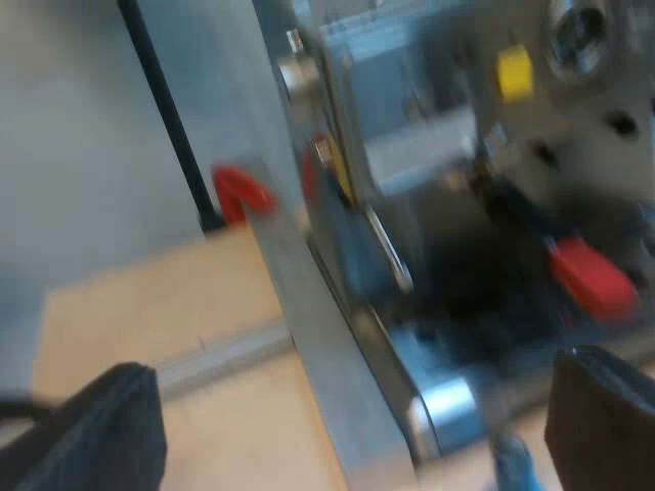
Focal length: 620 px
To bring the red clamp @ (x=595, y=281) to the middle of the view, should the viewport pan left or right?
(A) right
(B) left
-> A
Which side edge of the image, left or right, would the coffee machine @ (x=472, y=135) reach first if pushed sideways along the shortest route out?
(A) left
(B) right
-> B
